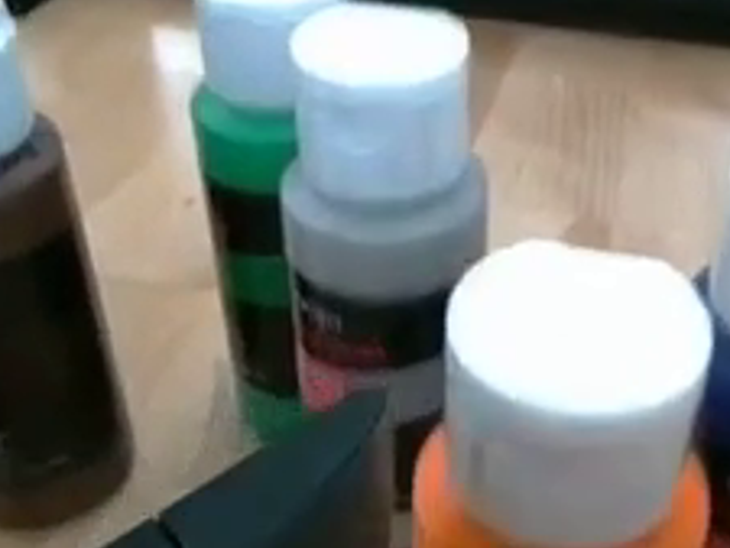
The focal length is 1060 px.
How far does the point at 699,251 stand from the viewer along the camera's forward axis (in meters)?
0.275

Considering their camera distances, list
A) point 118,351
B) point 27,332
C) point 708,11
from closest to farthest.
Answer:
point 27,332 < point 118,351 < point 708,11

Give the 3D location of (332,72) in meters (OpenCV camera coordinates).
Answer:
(-0.004, -0.029, 0.152)

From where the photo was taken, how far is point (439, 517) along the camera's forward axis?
11.4 centimetres

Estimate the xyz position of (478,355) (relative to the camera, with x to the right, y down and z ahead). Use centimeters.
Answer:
(1.1, 0.8, 10.0)

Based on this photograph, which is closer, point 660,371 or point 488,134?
point 660,371

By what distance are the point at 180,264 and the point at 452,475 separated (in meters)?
0.180

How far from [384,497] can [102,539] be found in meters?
0.127

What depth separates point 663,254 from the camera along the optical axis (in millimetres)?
274

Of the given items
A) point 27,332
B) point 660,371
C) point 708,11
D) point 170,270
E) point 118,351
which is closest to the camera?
point 660,371

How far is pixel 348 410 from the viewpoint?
10.0cm

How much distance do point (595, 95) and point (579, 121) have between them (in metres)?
0.020

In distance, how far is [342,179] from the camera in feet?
0.519

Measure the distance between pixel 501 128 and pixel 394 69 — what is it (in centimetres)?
18.6

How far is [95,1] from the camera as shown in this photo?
1.379 feet

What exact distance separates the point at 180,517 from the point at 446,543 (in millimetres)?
43

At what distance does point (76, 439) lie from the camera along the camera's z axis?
0.674 ft

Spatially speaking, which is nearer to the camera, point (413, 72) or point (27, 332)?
point (413, 72)

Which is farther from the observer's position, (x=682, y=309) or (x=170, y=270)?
(x=170, y=270)

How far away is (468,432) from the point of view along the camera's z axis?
0.104m

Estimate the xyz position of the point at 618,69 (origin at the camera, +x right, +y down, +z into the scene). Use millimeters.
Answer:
(90, -73, 364)

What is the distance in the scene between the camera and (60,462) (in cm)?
20.6

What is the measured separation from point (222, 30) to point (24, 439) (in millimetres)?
82
